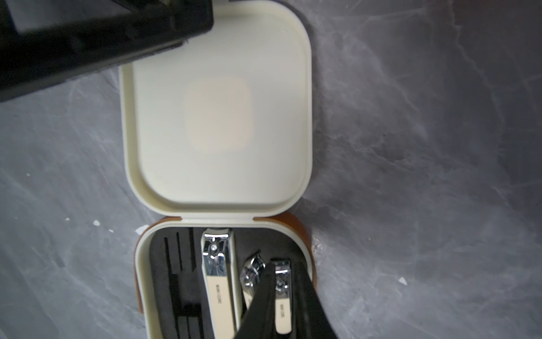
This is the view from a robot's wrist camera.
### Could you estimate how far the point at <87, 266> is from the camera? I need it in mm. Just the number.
139

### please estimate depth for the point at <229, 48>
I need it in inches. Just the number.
4.0

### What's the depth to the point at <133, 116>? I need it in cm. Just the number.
11.3

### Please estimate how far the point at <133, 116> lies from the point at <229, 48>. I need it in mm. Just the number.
69

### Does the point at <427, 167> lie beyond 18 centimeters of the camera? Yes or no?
No

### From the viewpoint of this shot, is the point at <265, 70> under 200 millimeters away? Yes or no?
Yes

